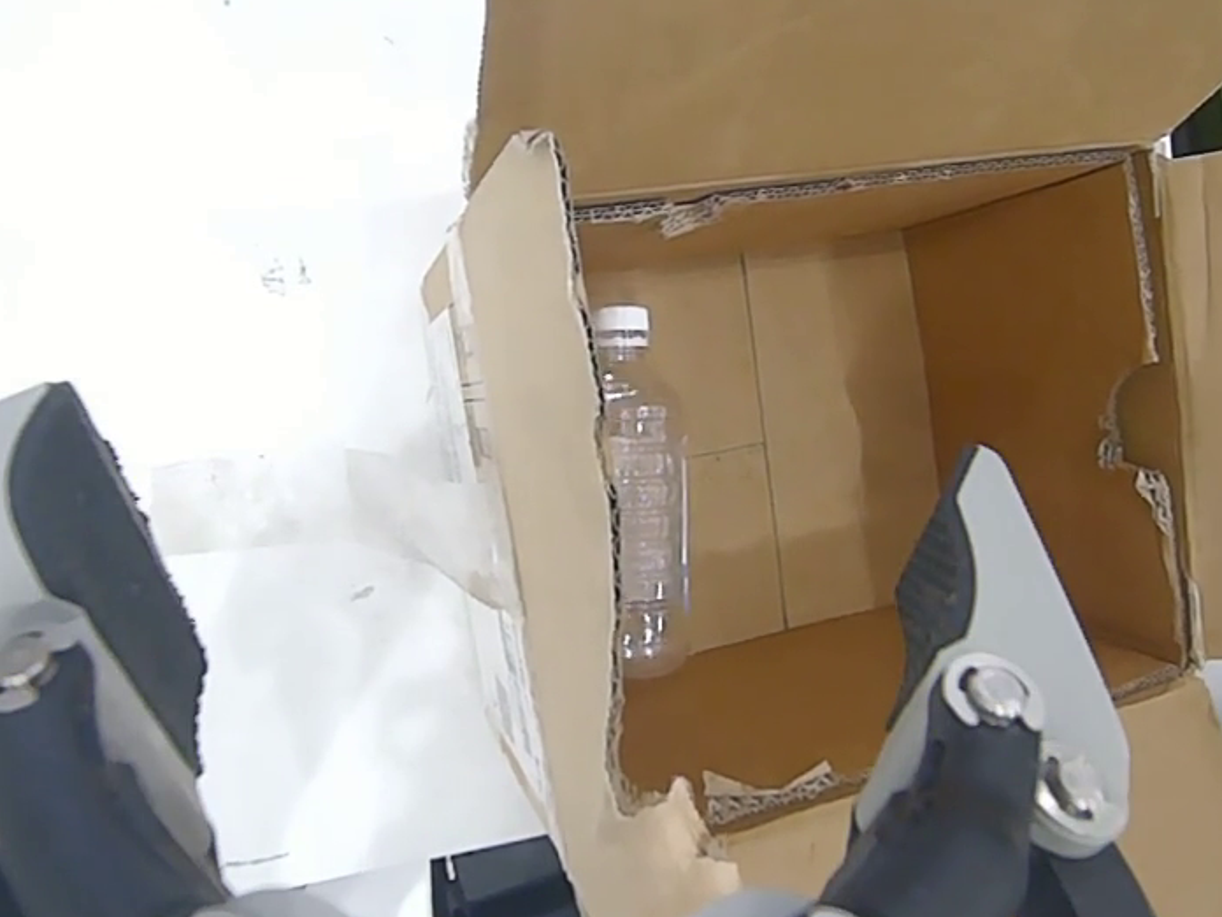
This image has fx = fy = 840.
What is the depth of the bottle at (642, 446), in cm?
43.6
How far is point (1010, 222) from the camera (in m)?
0.42
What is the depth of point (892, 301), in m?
0.50
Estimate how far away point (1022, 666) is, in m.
0.09
